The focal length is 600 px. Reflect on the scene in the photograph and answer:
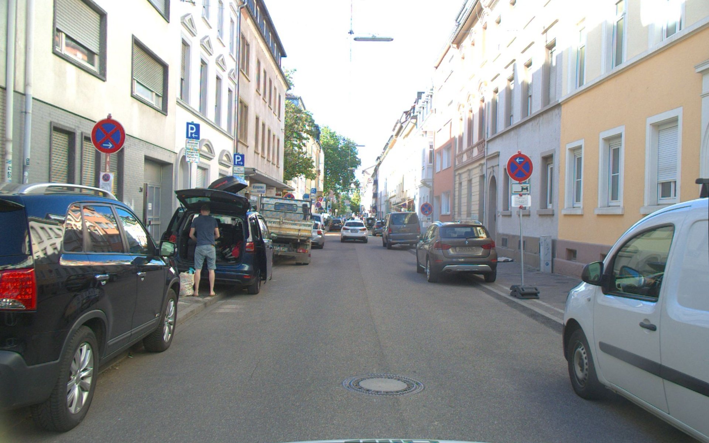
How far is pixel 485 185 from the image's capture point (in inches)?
1057

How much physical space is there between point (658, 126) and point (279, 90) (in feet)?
120

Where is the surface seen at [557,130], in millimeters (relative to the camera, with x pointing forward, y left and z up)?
(18078, -5971, 2526)

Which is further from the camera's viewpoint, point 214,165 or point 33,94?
point 214,165

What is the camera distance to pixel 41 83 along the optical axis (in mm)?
10848

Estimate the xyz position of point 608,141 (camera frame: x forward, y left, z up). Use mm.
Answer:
(14712, -6125, 1789)

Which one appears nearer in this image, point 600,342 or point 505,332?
point 600,342

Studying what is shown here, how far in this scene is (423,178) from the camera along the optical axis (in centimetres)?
4483

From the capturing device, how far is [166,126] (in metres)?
18.4

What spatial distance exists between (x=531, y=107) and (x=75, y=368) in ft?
62.7

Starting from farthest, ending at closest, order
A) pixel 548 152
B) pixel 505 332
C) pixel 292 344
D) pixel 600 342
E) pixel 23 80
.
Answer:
pixel 548 152
pixel 23 80
pixel 505 332
pixel 292 344
pixel 600 342

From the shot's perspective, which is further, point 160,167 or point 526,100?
point 526,100

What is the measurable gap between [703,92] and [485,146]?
54.8 feet

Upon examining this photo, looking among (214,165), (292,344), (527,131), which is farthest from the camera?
(214,165)

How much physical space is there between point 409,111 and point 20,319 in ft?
207

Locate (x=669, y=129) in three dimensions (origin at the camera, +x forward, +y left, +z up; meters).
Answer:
(12.07, -6.27, 1.70)

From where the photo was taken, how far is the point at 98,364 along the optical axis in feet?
15.1

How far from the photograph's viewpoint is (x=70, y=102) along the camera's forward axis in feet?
39.4

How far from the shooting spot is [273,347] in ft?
23.5

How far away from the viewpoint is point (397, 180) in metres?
77.2

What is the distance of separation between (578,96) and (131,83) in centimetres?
1194

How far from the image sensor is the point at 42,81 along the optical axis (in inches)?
426

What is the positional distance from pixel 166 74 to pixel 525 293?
12585 millimetres
